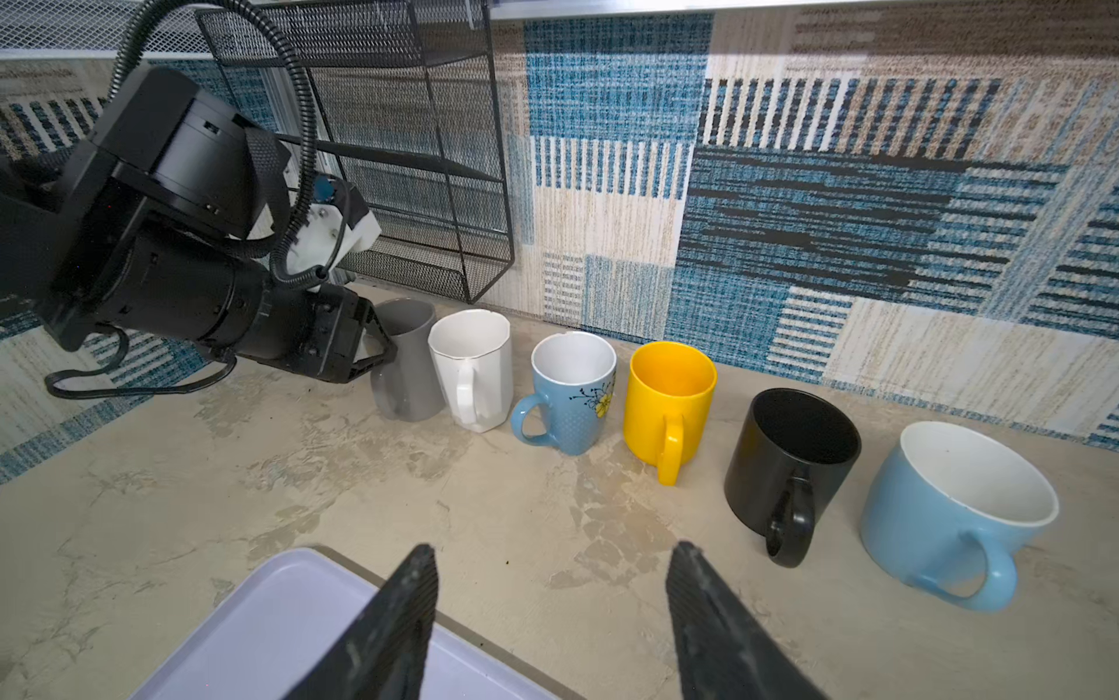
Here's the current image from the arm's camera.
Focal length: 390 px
If the pale blue mug at <951, 503> and the blue flowered mug at <572, 394> swapped places, which one would move leftward in the picture, the pale blue mug at <951, 503> or the blue flowered mug at <572, 394>?
the pale blue mug
Which way, right or left in the image, would the blue flowered mug at <572, 394> be shoved if the black mug at <787, 459> were pushed straight into it?
left
